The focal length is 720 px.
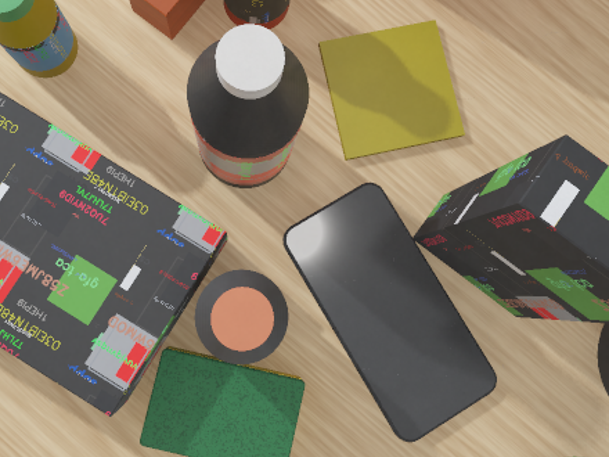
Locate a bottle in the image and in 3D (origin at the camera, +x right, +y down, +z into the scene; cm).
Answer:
(247, 105), at (-2.7, -5.6, 32.6)

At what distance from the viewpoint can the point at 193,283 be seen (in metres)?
0.406

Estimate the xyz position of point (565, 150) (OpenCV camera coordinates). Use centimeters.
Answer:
(10.9, -3.3, 30.4)

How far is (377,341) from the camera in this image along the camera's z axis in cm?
46.4

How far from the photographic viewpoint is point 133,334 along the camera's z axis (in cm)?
40.0

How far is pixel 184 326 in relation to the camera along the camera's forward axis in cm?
46.2

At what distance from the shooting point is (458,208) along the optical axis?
40.6 cm

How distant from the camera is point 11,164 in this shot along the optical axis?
1.320ft

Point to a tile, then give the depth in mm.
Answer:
[391, 89], 483 mm

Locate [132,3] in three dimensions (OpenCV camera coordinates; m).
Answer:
(-0.114, -0.148, 0.461)

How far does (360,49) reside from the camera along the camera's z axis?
48.4 centimetres

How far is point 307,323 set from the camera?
0.469m
